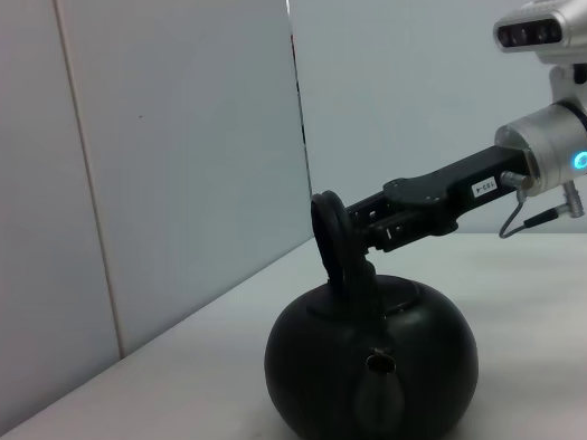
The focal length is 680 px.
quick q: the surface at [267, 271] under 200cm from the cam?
yes
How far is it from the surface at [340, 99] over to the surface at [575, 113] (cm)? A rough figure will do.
45cm
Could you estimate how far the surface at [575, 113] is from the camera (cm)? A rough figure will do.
46cm
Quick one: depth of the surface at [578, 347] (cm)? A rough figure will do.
51cm
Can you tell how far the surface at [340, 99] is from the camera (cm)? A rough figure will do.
88cm
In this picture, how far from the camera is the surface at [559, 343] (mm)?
524mm
